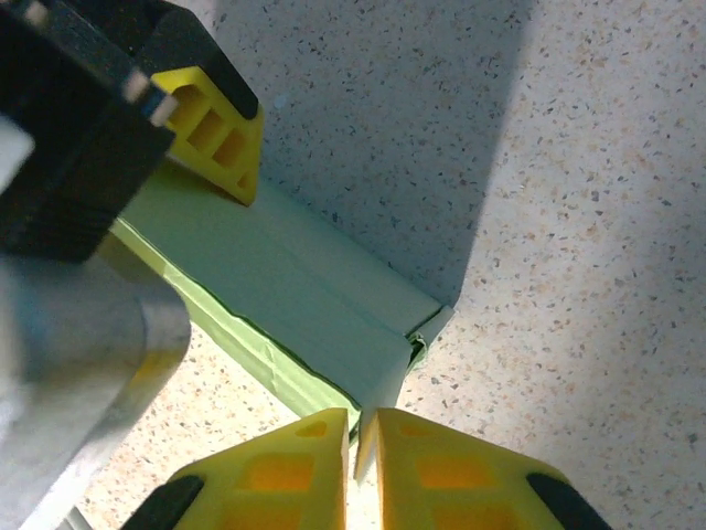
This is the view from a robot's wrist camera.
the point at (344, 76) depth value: 8.9 inches
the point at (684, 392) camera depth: 7.2 inches
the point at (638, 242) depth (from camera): 7.4 inches
